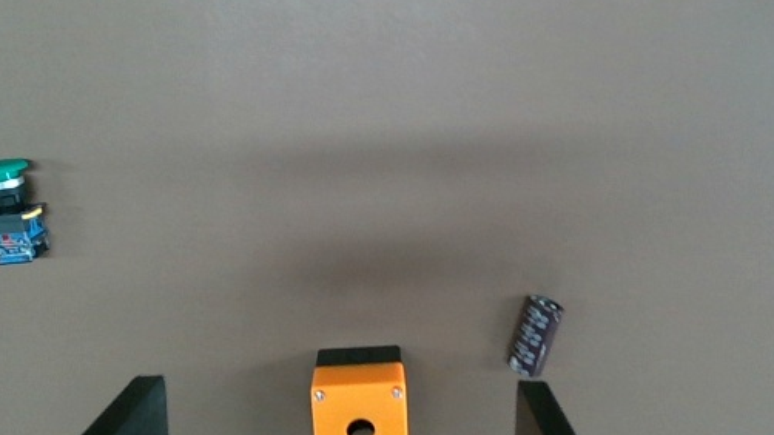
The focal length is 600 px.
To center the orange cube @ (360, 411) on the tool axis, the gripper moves 0.7 centimeters left and 15.0 centimeters down.
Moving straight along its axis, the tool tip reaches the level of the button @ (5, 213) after 29.4 centimeters.
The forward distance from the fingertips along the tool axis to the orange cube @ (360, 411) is 27.4 centimeters.
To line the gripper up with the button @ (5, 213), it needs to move 27.8 centimeters left.
